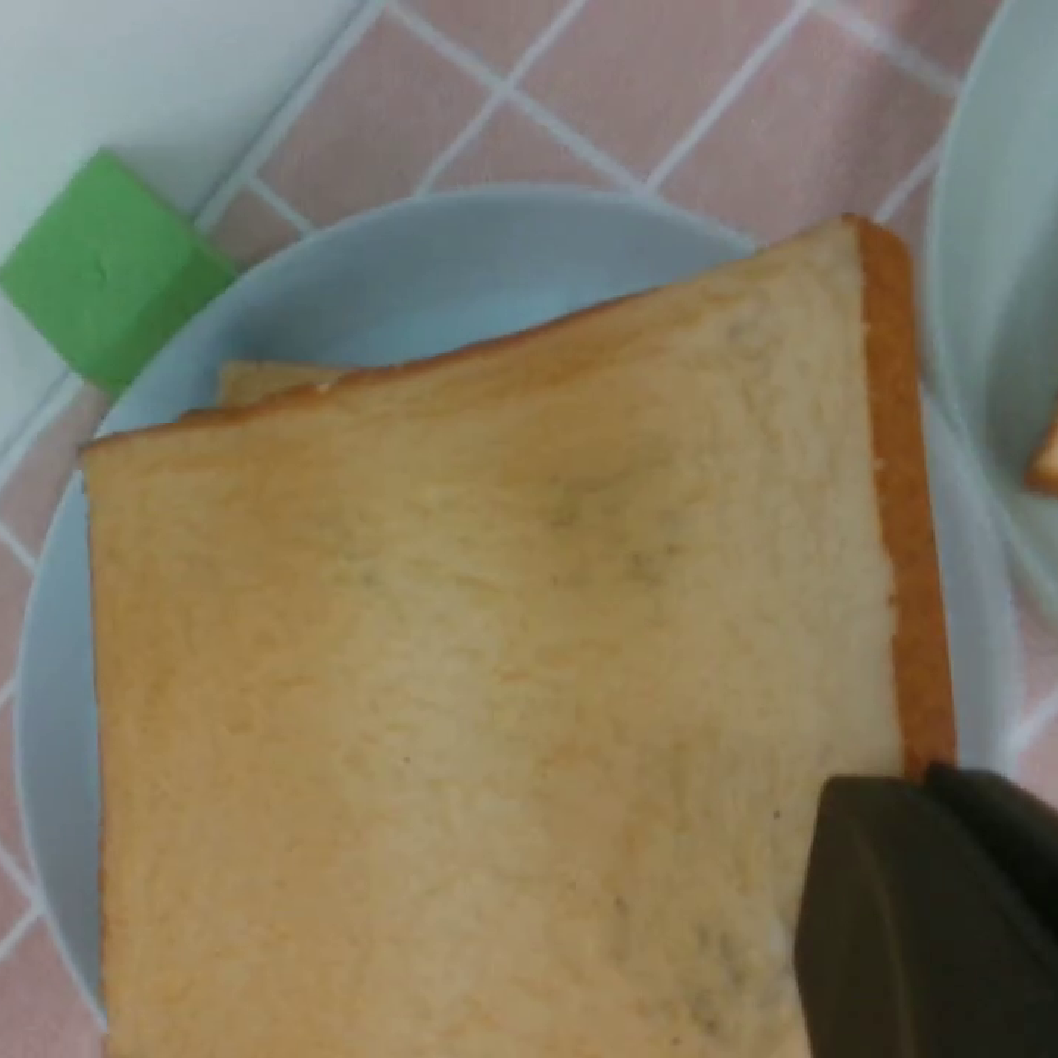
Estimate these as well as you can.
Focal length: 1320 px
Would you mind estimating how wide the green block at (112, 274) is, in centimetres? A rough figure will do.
~4 cm.
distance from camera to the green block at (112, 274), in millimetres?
~280 mm.
